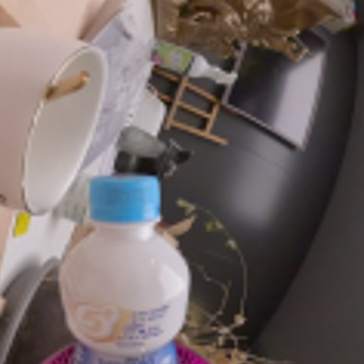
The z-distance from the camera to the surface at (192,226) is 246 centimetres.
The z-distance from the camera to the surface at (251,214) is 251 centimetres.
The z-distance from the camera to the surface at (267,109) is 236 centimetres.
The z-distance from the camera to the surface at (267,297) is 263 centimetres.
